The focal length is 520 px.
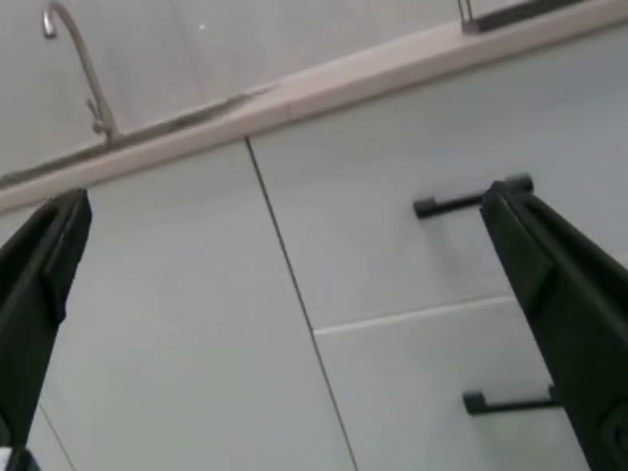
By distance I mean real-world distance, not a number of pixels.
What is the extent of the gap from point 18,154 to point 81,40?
1.063 ft

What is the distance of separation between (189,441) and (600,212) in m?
0.512

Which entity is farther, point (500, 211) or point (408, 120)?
point (408, 120)

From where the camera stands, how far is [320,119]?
19.12 inches

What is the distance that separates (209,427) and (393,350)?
0.244m

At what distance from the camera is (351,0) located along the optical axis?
99.1 centimetres

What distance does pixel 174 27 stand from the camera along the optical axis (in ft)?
3.351

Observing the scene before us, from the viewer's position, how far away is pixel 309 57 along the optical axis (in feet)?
3.361

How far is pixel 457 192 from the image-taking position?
1.649ft

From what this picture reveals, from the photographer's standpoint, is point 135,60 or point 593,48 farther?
point 135,60

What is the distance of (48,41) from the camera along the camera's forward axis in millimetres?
1037

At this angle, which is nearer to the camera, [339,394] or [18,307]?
[18,307]

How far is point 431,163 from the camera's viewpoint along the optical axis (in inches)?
19.53

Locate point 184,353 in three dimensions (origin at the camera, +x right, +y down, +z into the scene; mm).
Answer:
(-152, 138, 585)

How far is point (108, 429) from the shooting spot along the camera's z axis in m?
0.631

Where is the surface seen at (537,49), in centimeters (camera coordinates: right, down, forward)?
(18.5, -15.6, 45.6)

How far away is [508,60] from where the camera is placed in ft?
1.509

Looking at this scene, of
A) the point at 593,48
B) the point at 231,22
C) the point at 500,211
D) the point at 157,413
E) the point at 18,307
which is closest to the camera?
the point at 18,307

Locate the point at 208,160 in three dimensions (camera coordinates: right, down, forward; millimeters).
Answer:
(-108, -75, 508)

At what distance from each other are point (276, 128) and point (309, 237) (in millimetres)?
115

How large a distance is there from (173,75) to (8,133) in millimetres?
420

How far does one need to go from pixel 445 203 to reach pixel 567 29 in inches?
6.75

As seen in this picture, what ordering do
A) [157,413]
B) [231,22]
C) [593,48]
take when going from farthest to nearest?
1. [231,22]
2. [157,413]
3. [593,48]
